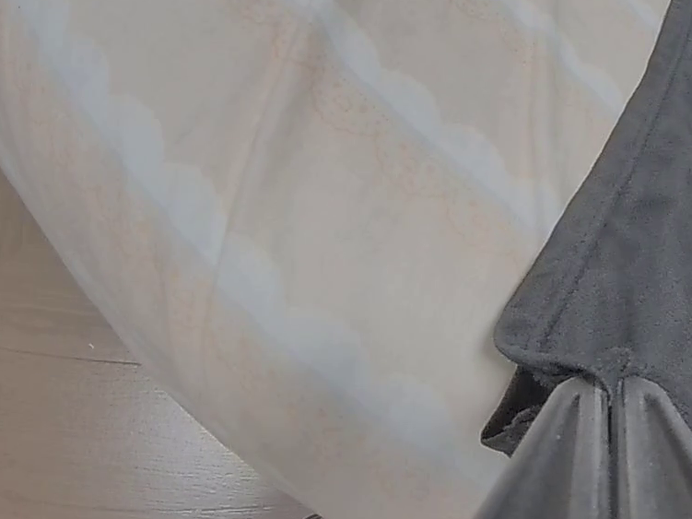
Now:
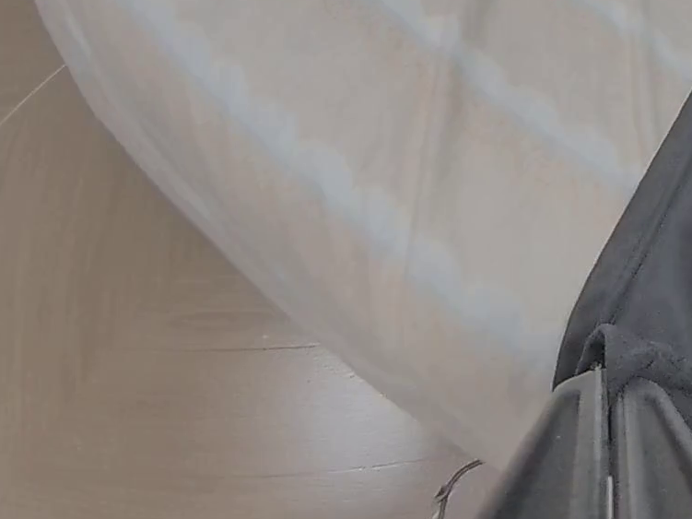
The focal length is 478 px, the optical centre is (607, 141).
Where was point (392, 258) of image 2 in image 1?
[199, 264]
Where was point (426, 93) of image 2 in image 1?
[276, 59]
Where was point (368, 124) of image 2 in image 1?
[196, 86]
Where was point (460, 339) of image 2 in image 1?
[278, 382]
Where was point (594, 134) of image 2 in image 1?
[478, 138]
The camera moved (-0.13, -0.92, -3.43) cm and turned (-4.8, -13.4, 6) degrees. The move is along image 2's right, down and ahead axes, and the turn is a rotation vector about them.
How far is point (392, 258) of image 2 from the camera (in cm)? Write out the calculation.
Same point in image 1: (199, 264)
Lens distortion: too large to triangulate
Depth ≈ 16.0 cm
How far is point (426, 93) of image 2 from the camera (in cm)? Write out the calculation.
Same point in image 1: (276, 59)
Lens distortion: too large to triangulate
Depth ≈ 18.2 cm
